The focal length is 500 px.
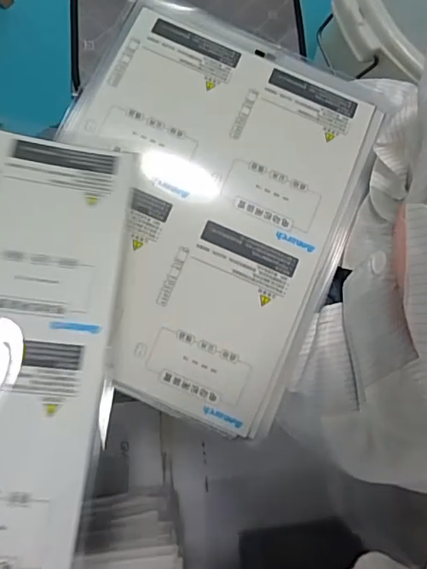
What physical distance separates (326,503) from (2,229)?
3.070 ft

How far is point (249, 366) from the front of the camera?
51.2 cm

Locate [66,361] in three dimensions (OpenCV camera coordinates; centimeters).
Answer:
(-12.3, 6.2, 43.8)

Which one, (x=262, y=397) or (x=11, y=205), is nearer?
(x=11, y=205)

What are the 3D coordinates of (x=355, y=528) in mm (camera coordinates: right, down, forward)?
(286, 480, 1106)

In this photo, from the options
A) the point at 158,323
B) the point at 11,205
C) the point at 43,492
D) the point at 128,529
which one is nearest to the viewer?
the point at 43,492

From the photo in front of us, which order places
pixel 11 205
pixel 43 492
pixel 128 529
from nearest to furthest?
1. pixel 43 492
2. pixel 11 205
3. pixel 128 529

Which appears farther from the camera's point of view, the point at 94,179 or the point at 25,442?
the point at 94,179

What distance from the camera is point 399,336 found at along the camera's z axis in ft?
1.42

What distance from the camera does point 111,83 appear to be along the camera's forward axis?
19.45 inches

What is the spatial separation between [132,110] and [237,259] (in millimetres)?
186

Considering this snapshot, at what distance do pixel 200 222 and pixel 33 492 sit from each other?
26.3 centimetres

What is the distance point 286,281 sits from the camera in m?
0.51

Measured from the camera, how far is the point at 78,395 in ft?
1.42

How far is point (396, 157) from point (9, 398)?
389 mm

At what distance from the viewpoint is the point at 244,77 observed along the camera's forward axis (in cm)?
51.1

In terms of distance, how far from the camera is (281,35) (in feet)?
2.32

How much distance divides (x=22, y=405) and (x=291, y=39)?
24.09 inches

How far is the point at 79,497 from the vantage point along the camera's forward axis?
416 millimetres

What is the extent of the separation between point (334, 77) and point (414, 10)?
0.45 m

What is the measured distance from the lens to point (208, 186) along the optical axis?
0.50 metres

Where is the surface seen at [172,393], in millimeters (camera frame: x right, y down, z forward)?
(-40, 103, 515)

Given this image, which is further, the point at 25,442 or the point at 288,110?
the point at 288,110
